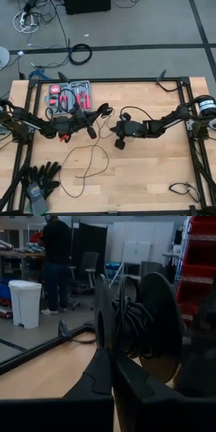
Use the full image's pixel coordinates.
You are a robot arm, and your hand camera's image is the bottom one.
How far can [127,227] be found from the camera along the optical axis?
4761 mm

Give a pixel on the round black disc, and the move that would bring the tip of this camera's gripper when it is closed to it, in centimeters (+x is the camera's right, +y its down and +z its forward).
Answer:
(158,327), offset (2.9, -1.8, 1.6)

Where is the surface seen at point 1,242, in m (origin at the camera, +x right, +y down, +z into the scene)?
(-1.947, -1.495, 3.417)

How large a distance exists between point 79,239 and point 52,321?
1.769 meters

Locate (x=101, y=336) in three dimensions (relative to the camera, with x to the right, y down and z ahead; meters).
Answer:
(-0.005, 0.009, 0.136)

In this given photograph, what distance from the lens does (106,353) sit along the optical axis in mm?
100

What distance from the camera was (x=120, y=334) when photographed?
0.118 metres

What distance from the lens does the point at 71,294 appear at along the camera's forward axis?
13.022 feet

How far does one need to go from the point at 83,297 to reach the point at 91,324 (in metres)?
3.622

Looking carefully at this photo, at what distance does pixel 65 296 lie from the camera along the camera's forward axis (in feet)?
10.903

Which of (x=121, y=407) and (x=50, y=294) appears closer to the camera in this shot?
(x=121, y=407)

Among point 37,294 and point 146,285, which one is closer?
point 146,285

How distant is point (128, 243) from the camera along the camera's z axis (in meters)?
4.812

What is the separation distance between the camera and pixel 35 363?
0.454m

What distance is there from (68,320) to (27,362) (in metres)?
2.777

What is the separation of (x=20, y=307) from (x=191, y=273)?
2.143 m

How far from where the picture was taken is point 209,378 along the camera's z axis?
0.177 metres
